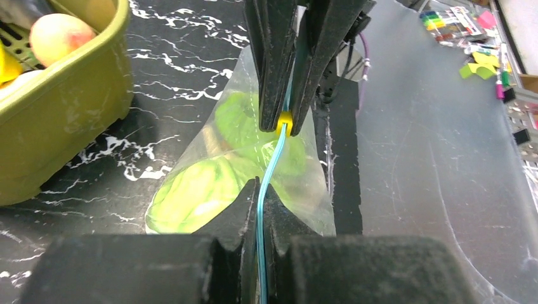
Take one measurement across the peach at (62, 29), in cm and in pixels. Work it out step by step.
True size ≈ 6.6 cm
Edges: (31, 50), (80, 19)
Size in pixels = √((80 − 31)² + (50 − 19)²) = 58 px
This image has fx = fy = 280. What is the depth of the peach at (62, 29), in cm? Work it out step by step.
Distance = focal length × true size / size in pixels = 280 × 6.6 / 58 = 31.9 cm
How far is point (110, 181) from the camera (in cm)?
35.2
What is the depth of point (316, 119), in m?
0.472
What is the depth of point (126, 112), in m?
0.380
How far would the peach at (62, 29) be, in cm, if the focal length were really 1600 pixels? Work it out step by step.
Distance = focal length × true size / size in pixels = 1600 × 6.6 / 58 = 182.1 cm
